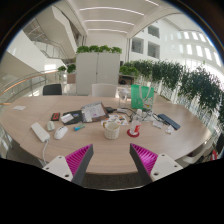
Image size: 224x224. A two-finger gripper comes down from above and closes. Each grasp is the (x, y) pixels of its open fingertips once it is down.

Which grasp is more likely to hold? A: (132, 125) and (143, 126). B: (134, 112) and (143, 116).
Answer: B

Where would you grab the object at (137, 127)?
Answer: [[133, 114], [143, 115]]

